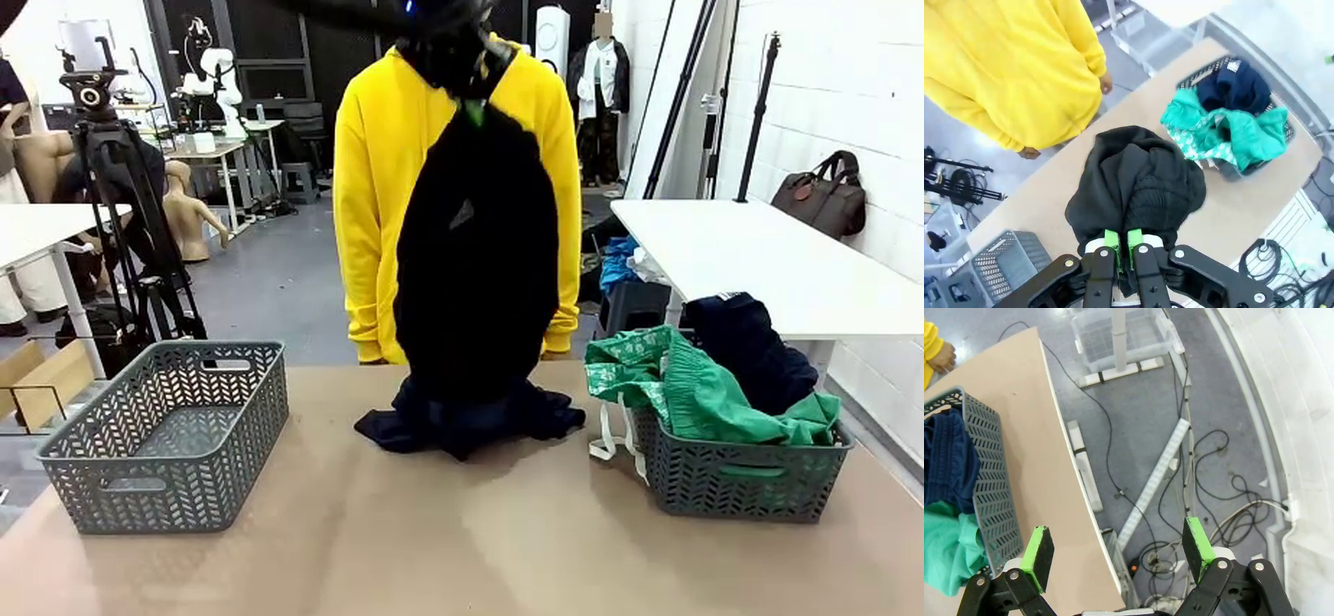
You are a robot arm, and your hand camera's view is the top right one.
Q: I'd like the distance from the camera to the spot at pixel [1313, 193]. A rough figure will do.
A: The spot at pixel [1313, 193] sits about 133 cm away.
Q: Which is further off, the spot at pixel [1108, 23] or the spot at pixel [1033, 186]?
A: That would be the spot at pixel [1108, 23].
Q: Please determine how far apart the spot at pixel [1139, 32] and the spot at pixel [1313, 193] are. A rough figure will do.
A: roughly 193 cm
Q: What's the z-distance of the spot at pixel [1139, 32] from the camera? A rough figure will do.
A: Maybe 180 cm.
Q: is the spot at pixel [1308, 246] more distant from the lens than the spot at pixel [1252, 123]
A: yes
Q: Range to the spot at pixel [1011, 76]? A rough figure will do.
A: Estimated at 54 cm.
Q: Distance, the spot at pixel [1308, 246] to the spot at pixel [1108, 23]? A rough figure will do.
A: That's roughly 220 cm.
